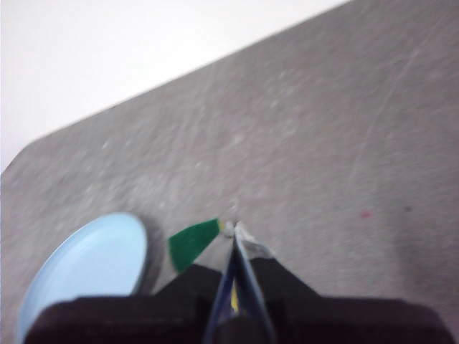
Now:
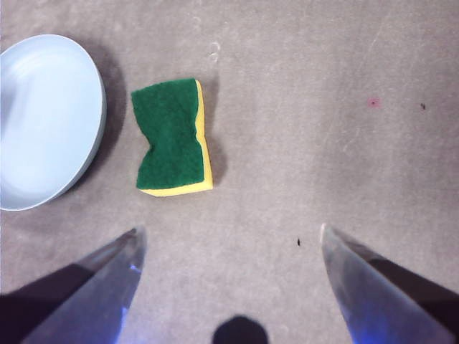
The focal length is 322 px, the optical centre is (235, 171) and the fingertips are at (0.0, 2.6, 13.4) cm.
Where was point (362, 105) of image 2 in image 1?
[356, 219]
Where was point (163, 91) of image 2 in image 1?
[192, 231]
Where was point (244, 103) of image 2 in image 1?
[260, 235]
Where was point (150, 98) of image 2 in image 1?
[182, 239]
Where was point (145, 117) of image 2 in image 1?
[178, 253]
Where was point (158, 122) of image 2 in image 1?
[188, 254]
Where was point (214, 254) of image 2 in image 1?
out of view
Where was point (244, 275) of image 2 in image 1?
out of view
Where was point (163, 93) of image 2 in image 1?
[192, 233]
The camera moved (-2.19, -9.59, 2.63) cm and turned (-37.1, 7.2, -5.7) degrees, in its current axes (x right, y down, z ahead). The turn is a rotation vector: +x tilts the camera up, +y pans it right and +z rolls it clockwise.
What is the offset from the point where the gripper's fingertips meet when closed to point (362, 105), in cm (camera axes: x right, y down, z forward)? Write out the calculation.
Match in image 1: (356, 219)
Lens distortion: small
With the camera's turn undone = (356, 219) rotated by (37.1, -7.2, 5.7) degrees = (327, 10)
Disparity in y = 10 - 105 = -95 px
Pixels from centre = 10 - 171 = -161 px
Depth = (focal length * move down - pixels from centre * move ahead) / disparity = (322 * (-9.59) - (-161) * 2.63) / (-95) = (-3087.98 - (-423.43)) / (-95) = -2664.55 / (-95) = 28.0 cm
Right of the camera = (x - centre x) * depth / focal length = (362 - 235) * 28.0 / 322 = 11.0 cm
Down from the camera = (y - centre y) * depth / focal length = (105 - 171) * 28.0 / 322 = -5.7 cm
From the fingertips = (right, down, depth) - fingertips = (11.0, -5.7, 28.0) - (0.0, 2.6, 13.4) = (11.0, -8.3, 14.6) cm
Would closing now pinch that exact spot? no
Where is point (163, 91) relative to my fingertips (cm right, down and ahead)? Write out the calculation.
Match in image 1: (192, 231)
Lens distortion: small
With the camera's turn undone = (192, 231) rotated by (37.1, -7.2, 5.7) degrees = (147, 1)
Disparity in y = 1 - 91 = -90 px
Pixels from centre = 1 - 171 = -170 px
Depth = (focal length * move down - pixels from centre * move ahead) / disparity = (322 * (-9.59) - (-170) * 2.63) / (-90) = (-3087.98 - (-447.1)) / (-90) = -2640.88 / (-90) = 29.3 cm
Right of the camera = (x - centre x) * depth / focal length = (163 - 235) * 29.3 / 322 = -6.6 cm
Down from the camera = (y - centre y) * depth / focal length = (91 - 171) * 29.3 / 322 = -7.3 cm
From the fingertips = (right, down, depth) - fingertips = (-6.6, -7.3, 29.3) - (0.0, 2.6, 13.4) = (-6.6, -9.9, 15.9) cm
Would closing now pinch that exact spot? no
